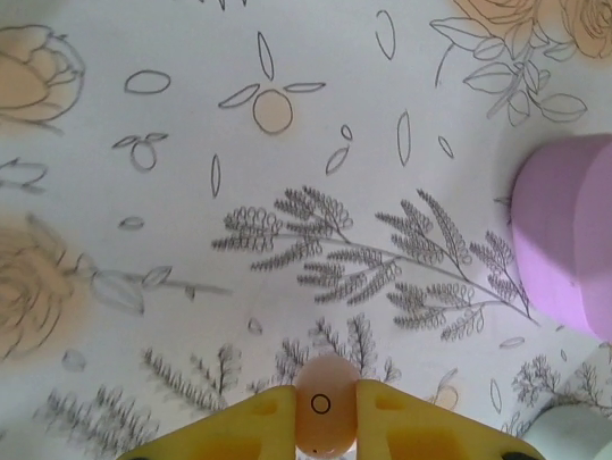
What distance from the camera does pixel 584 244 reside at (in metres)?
0.107

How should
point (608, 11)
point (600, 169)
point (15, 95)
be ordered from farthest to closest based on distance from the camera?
1. point (608, 11)
2. point (600, 169)
3. point (15, 95)

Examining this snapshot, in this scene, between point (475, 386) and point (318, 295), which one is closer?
point (318, 295)

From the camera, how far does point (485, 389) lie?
140 millimetres

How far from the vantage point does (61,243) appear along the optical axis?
0.085 meters

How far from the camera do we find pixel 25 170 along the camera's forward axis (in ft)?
0.265

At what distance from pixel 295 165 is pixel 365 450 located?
6.1 cm

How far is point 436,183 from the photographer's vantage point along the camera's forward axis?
0.118m

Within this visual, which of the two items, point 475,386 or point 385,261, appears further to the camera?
point 475,386

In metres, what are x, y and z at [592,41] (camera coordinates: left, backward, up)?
(-0.087, -0.132, 0.057)

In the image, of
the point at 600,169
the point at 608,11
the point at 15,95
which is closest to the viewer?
the point at 15,95

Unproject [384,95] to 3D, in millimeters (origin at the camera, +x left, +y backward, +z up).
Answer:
(-19, -107, 32)

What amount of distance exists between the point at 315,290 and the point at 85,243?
5.2 centimetres

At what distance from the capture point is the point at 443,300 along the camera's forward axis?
126 mm

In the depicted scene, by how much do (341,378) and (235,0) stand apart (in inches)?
3.13

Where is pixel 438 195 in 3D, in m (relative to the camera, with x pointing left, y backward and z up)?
(-0.036, -0.119, 0.009)

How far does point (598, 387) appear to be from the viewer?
16.6 cm

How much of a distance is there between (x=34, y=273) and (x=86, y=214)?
0.57 inches

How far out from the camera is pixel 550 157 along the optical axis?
119 millimetres

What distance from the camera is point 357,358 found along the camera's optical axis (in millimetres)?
117

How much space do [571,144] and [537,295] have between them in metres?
0.044
